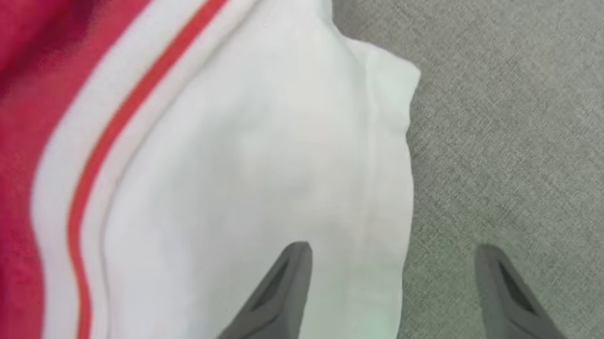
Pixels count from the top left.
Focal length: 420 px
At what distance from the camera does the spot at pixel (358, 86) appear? 15.5 cm
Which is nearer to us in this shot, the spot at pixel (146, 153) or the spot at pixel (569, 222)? the spot at pixel (146, 153)
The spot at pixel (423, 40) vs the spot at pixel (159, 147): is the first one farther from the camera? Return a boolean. true
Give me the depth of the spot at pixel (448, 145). 17.0 cm
